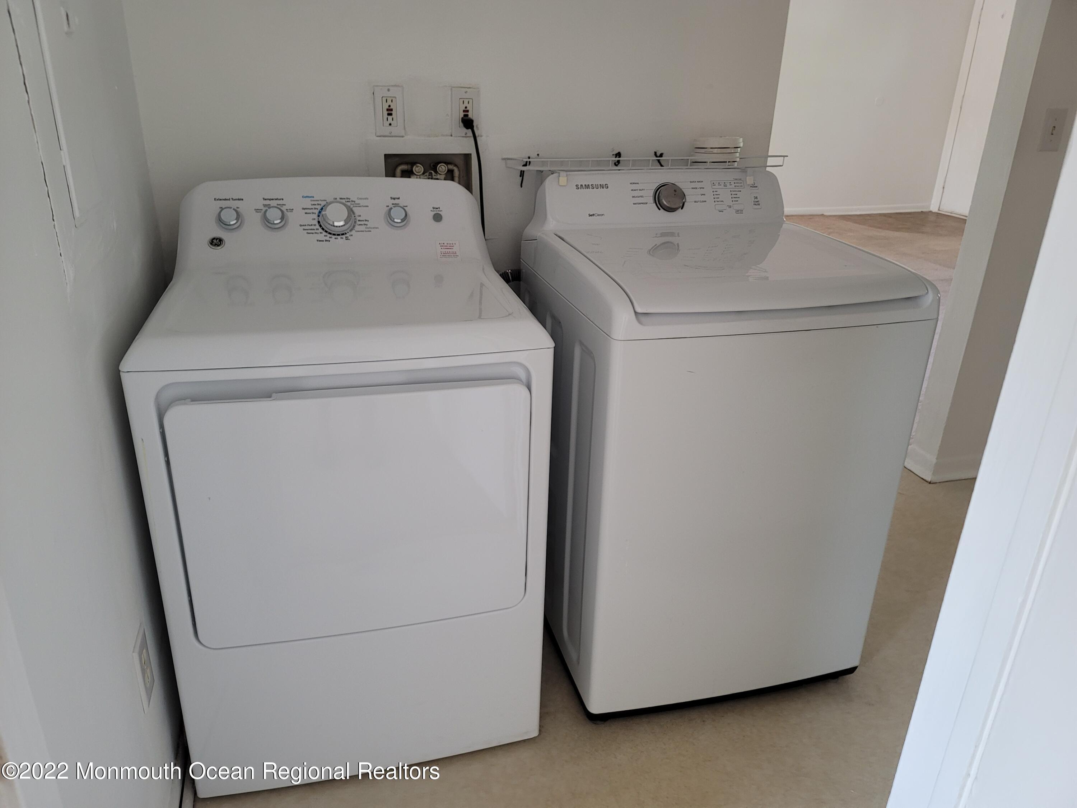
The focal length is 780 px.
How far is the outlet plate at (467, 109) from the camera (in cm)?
193.2
